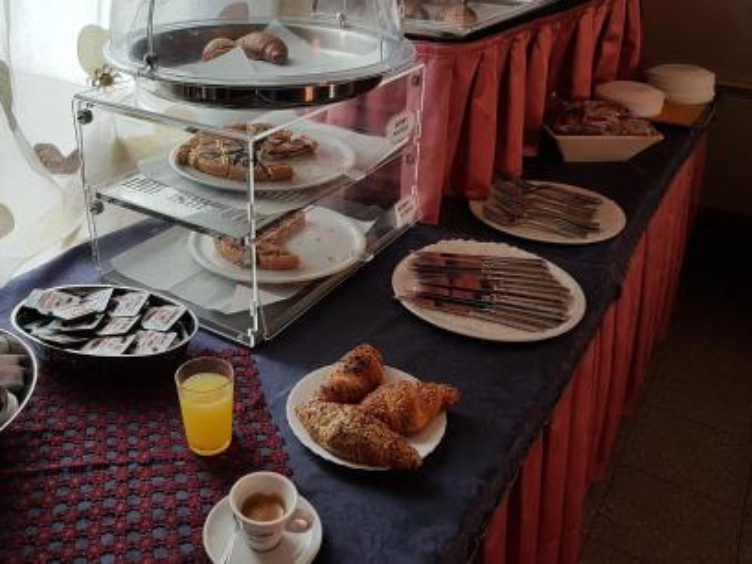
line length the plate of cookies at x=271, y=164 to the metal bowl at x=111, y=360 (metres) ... 0.37
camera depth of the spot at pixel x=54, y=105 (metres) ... 1.51
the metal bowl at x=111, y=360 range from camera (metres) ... 1.30
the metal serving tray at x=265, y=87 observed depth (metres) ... 1.33
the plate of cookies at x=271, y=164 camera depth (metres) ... 1.49
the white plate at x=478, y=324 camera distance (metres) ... 1.43
